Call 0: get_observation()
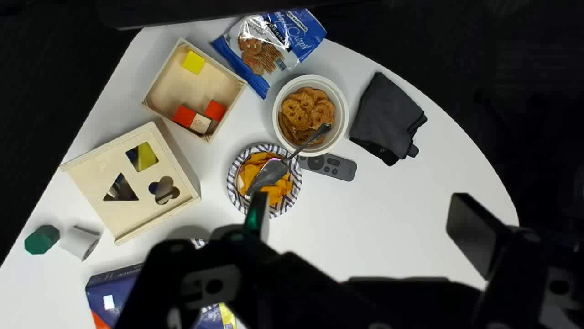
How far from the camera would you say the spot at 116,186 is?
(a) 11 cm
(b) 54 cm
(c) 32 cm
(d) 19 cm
(b) 54 cm
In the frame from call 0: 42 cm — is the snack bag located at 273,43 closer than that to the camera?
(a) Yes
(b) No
(b) No
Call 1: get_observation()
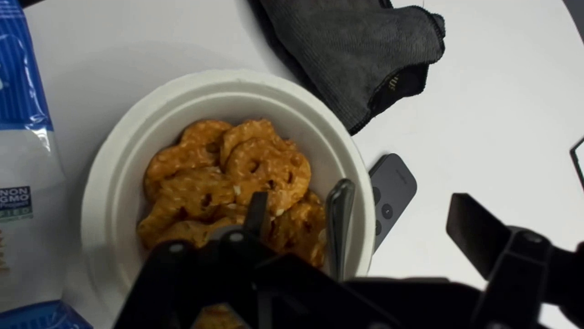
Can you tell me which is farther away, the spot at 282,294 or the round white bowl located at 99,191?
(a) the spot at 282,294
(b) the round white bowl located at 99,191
(b) the round white bowl located at 99,191
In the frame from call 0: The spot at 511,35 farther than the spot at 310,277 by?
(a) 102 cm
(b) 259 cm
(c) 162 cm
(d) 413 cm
(c) 162 cm
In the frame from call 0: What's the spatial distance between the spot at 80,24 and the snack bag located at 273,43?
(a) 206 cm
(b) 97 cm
(b) 97 cm
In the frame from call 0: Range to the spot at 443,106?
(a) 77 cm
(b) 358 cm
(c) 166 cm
(c) 166 cm
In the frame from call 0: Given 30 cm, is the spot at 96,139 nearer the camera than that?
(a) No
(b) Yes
(a) No
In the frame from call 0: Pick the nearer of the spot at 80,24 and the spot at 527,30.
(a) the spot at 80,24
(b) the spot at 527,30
(a) the spot at 80,24
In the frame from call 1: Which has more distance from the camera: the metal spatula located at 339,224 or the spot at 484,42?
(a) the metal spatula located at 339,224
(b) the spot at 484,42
(b) the spot at 484,42
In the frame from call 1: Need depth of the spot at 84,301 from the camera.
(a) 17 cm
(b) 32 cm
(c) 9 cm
(a) 17 cm
